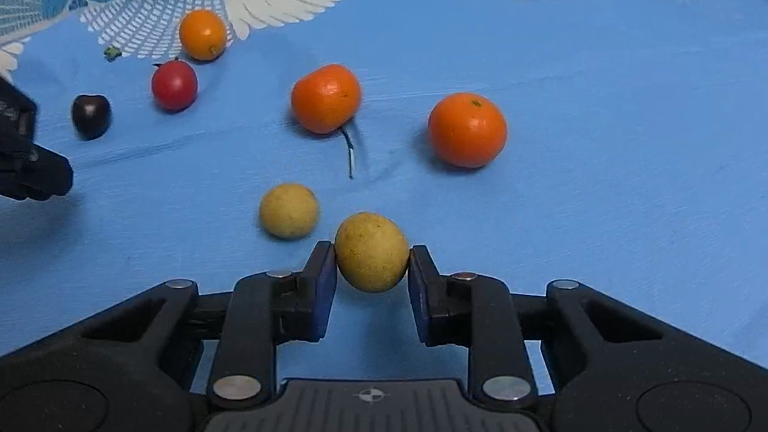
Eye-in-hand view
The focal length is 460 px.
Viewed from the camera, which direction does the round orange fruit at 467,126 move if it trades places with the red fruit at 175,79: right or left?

Left.

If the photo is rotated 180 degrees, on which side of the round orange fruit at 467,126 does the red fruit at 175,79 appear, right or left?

Right.

